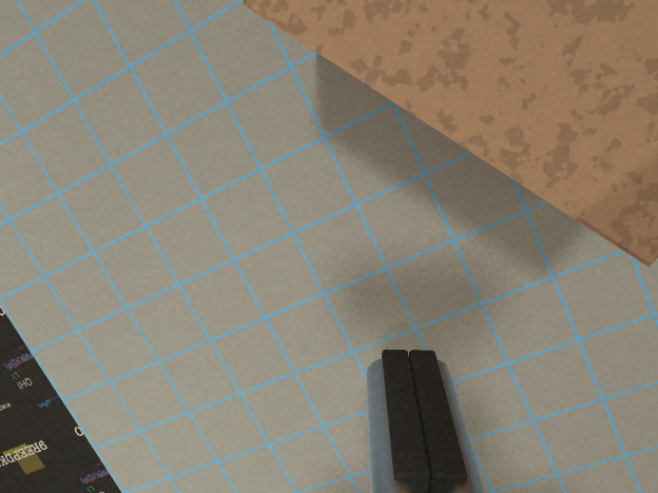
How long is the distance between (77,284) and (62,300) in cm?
1.1

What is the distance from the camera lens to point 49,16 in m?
0.178

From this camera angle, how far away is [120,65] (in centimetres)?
17.9

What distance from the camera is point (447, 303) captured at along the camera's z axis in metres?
0.185

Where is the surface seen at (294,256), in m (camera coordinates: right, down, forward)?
(-0.013, 0.004, 0.189)

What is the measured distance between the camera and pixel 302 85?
172mm

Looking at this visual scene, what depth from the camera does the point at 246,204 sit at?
0.186m

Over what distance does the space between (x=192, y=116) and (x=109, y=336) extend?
0.320 feet

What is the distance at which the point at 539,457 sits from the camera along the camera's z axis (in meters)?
0.196

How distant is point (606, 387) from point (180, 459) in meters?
0.174

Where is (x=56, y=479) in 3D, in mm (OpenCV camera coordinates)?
(-649, 556, 1224)

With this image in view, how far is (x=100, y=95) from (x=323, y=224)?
9.1cm

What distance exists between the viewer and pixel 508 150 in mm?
94

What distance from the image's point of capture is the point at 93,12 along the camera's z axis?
0.176 m

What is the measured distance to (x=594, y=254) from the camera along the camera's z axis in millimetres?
172

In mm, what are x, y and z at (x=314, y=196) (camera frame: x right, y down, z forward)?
(-5, -18, 181)
